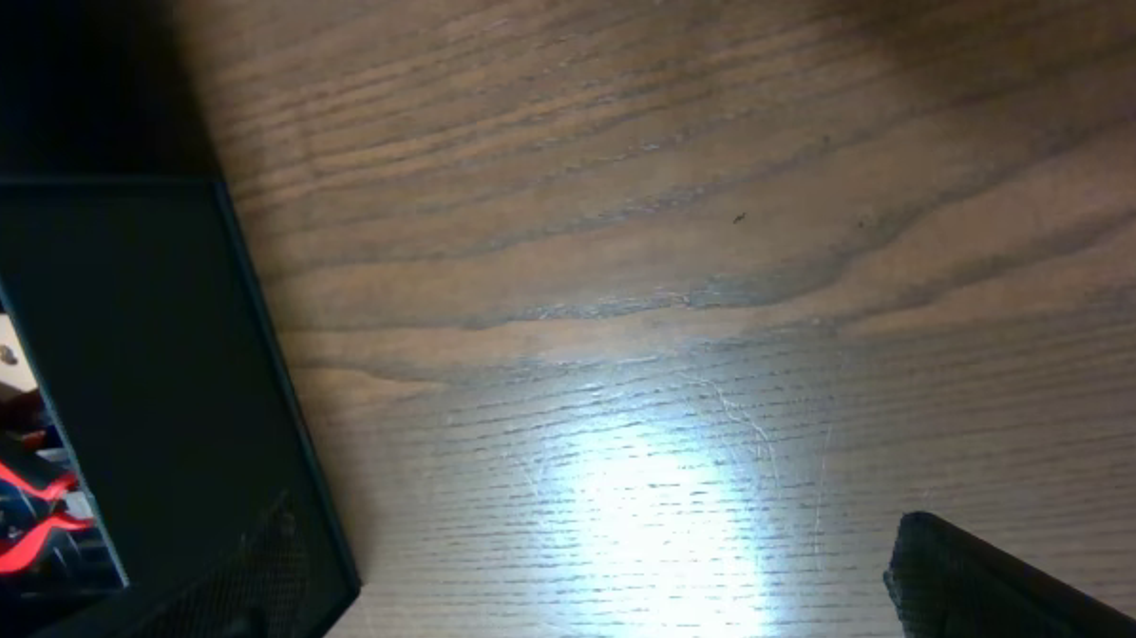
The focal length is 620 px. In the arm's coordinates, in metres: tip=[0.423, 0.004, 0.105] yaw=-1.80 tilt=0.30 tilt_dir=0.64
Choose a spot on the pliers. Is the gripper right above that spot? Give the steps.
Pliers: at (38, 477)
Spot straight below the gripper: (676, 365)
Gap right in the picture ≈ -0.246 m
Gap up in the picture ≈ -0.053 m
Picture right, in the arm's axes = (cos(yaw), sin(yaw)) = (cos(-1.80), sin(-1.80)) = (-0.227, -0.974)
Picture up, in the arm's axes = (-sin(yaw), cos(yaw)) = (0.974, -0.227)
Move = gap right × picture right + gap up × picture up = -0.246 × (-0.227, -0.974) + (-0.053) × (0.974, -0.227) = (0.004, 0.252) m
Goal = tip + move = (0.423, 0.004) + (0.004, 0.252) = (0.427, 0.256) m
Length of the move = √(0.004² + 0.252²) = 0.252 m
Lined up (within 0.02 m)? 0.252 ≥ 0.02, so no
